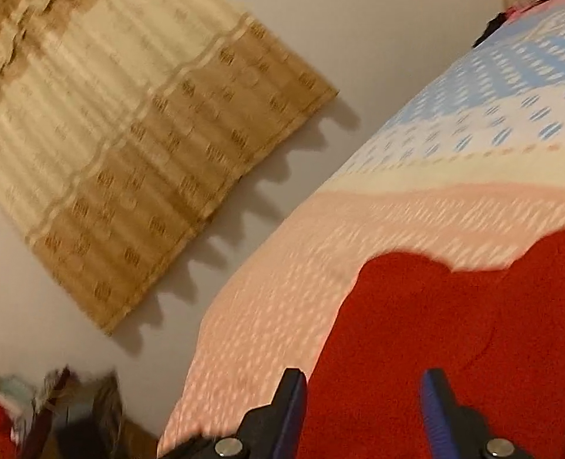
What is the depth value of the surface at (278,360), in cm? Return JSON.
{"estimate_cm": 38.2}

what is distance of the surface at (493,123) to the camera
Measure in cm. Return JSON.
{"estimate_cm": 41.3}

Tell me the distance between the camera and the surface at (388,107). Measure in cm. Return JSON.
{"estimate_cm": 172.3}

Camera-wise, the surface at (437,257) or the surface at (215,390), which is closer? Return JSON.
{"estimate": "surface at (437,257)"}

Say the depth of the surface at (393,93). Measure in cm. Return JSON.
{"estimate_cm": 172.1}

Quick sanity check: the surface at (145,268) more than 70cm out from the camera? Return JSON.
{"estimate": true}

